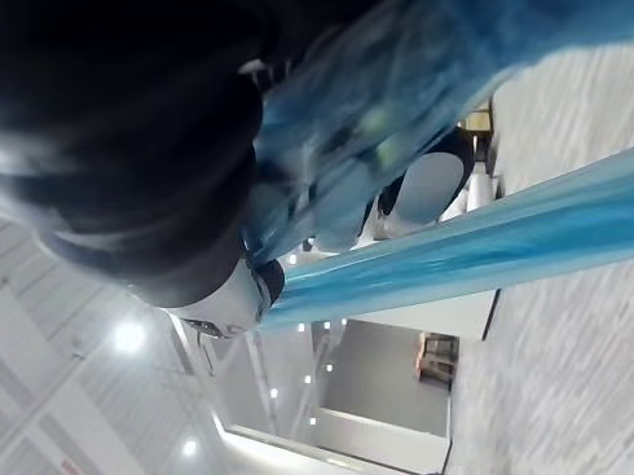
Operator: How distant is point [630, 413] from point [566, 45], in inches? Just the number.
Robot: 77.4
Operator: How distant is point [447, 121] from point [206, 202], in inches? Just the number.
Robot: 2.4
Operator: How distant is point [589, 3] from point [533, 7], in inches? Just the number.
Robot: 0.4
Operator: How far from the camera would you say point [630, 413] is, in inches? Just the number.
Robot: 60.2
Operator: Distance from camera to point [447, 121]: does it exceed 2 inches?
Robot: Yes.
Operator: How far does point [206, 202] lie from the point of view of this shot, in inches? Just the number.
Robot: 2.8
